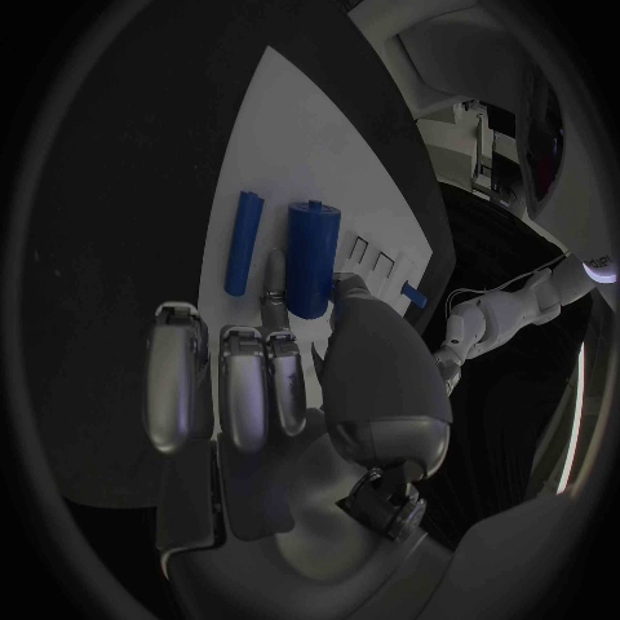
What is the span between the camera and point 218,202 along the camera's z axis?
0.289ft

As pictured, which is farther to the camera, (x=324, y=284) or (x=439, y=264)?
(x=439, y=264)

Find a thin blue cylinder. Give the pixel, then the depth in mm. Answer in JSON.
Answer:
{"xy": [243, 240], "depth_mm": 93}

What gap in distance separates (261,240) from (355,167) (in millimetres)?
96

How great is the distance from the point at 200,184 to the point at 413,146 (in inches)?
9.08

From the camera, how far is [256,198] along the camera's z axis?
87mm

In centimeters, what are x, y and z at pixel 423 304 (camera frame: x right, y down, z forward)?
(18.4, -0.6, 23.6)

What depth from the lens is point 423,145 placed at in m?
0.160

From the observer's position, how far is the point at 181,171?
7.0 centimetres

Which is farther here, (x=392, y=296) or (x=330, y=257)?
(x=392, y=296)

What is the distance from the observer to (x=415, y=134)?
0.146 meters

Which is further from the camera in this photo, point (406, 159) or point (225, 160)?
point (406, 159)

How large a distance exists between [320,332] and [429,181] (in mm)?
249

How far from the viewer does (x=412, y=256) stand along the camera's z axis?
0.833ft

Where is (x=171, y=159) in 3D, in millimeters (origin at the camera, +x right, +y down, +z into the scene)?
(-73, -65, 64)

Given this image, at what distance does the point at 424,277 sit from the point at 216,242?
40.9 cm

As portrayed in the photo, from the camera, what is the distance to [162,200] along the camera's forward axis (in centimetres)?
7.0

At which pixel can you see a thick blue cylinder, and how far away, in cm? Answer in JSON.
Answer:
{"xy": [311, 256], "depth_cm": 10.7}

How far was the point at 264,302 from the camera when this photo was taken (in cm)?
13.2
